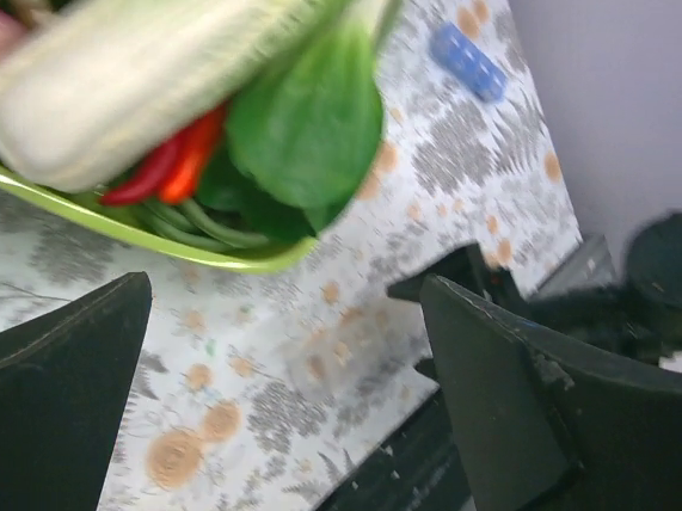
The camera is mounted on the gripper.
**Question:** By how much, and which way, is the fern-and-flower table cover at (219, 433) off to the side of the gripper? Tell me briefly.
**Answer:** From here, 5.3 centimeters left.

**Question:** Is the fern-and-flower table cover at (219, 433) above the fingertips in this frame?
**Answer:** No.

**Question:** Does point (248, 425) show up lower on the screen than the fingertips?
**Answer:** Yes.

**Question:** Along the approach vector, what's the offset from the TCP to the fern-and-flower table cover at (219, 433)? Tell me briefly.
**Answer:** 2.4 centimeters more.

